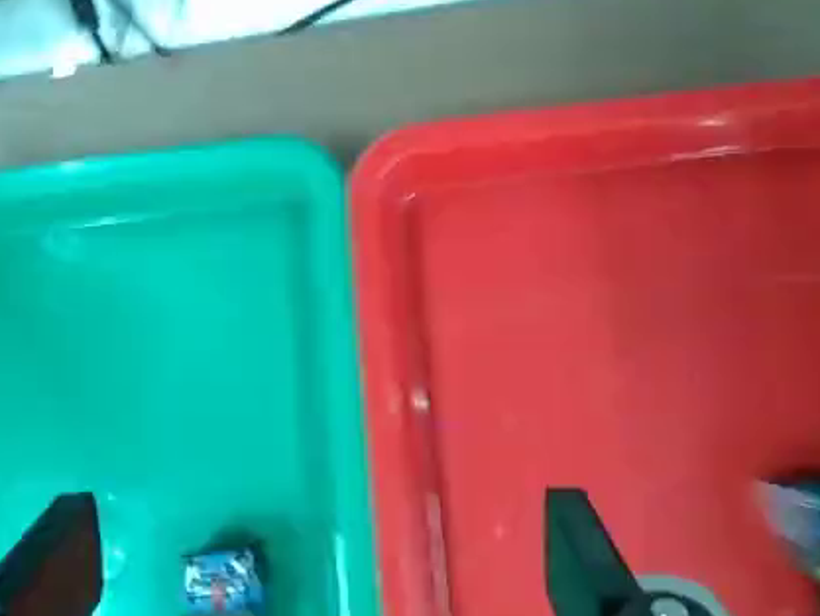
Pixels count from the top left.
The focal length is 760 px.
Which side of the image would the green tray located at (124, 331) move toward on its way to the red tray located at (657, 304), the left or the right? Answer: right
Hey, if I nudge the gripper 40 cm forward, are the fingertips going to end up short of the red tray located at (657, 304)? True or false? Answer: False
